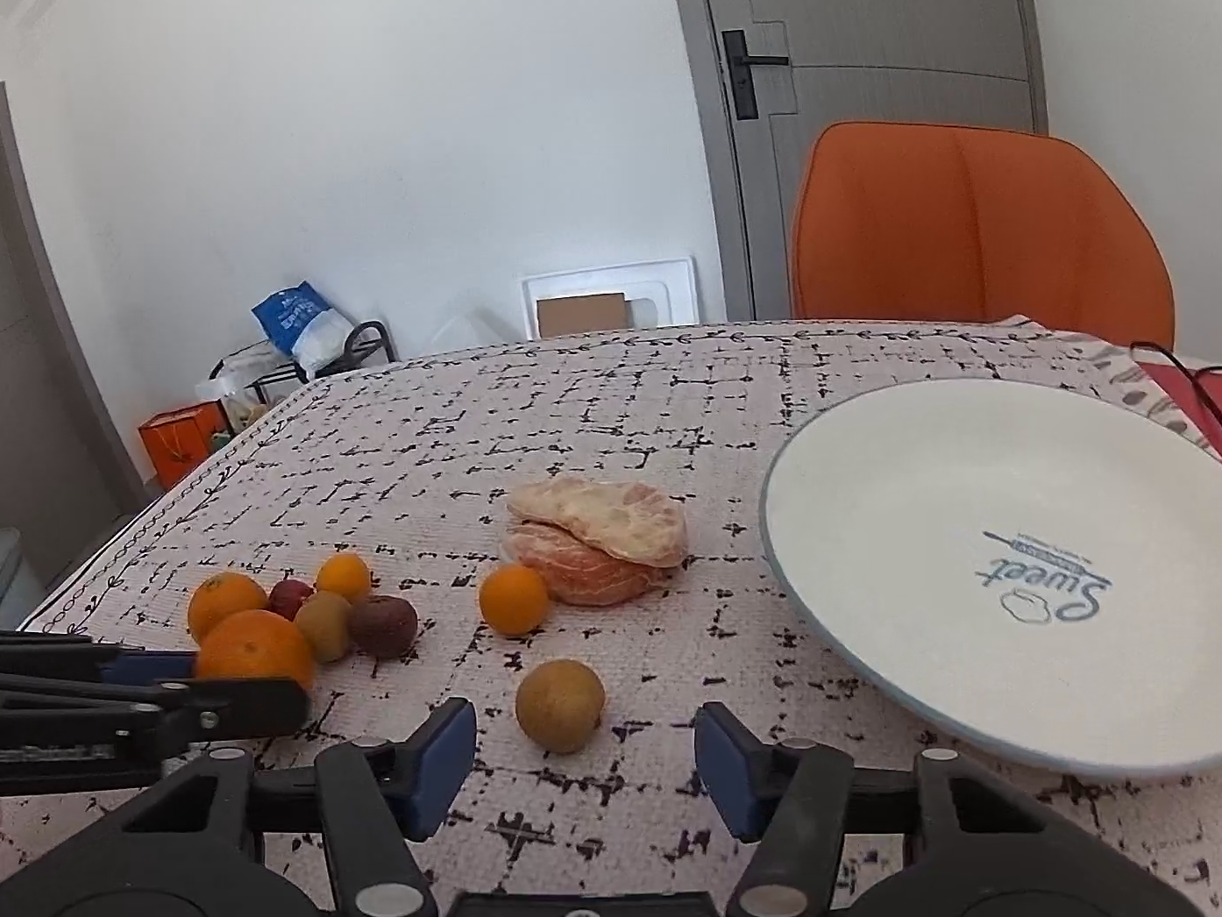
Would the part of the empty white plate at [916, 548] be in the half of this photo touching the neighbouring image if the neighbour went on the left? no
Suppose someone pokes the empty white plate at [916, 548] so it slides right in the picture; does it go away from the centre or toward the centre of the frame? away from the centre
